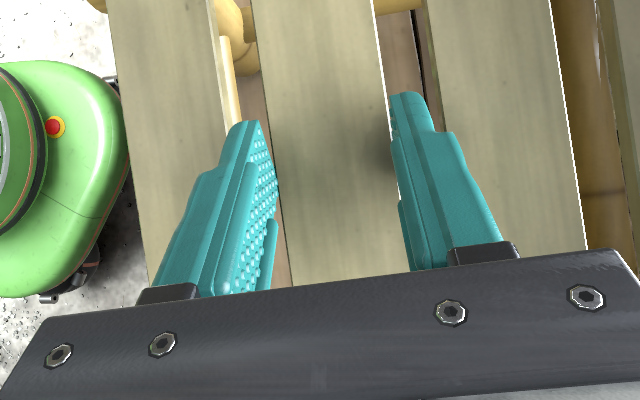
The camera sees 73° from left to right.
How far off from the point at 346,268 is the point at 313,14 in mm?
92

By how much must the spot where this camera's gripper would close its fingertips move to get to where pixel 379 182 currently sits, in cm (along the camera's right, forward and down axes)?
(1.8, 0.0, 1.4)

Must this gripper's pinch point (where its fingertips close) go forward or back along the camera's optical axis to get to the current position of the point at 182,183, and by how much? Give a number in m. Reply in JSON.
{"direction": "forward", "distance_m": 0.025}

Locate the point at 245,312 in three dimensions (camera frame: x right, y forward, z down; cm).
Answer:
(-1.2, 6.8, 1.8)

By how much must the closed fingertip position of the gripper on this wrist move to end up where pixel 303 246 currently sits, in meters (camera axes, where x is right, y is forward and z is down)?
(-0.010, 0.005, 0.037)

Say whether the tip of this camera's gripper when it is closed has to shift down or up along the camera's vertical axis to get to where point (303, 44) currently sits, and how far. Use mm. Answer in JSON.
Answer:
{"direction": "up", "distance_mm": 36}

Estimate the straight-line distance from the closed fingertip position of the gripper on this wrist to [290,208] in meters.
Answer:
0.028

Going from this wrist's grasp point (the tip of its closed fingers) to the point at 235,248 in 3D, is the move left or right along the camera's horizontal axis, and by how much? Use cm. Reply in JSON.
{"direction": "left", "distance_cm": 2.3}

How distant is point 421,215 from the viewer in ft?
0.302

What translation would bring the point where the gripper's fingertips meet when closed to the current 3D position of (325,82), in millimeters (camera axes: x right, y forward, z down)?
(-2, 3, -22)

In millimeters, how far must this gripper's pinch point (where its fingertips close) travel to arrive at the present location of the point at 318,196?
20

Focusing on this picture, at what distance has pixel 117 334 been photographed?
0.070 m

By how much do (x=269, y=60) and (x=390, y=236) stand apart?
0.254 ft

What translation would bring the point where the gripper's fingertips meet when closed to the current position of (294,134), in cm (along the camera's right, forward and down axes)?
(-1.3, 0.4, -0.3)

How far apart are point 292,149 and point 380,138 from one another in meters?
0.032

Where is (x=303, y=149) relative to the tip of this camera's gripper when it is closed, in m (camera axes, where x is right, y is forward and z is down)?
(-0.009, 0.004, 0.002)

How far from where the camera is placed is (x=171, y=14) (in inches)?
6.93

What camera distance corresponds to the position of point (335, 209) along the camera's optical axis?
0.508ft

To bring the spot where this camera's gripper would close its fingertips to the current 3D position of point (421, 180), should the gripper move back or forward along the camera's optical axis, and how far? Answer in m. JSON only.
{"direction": "back", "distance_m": 0.051}

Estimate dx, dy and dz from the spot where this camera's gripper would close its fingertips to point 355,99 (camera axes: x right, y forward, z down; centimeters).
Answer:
(0.9, 0.1, -1.5)
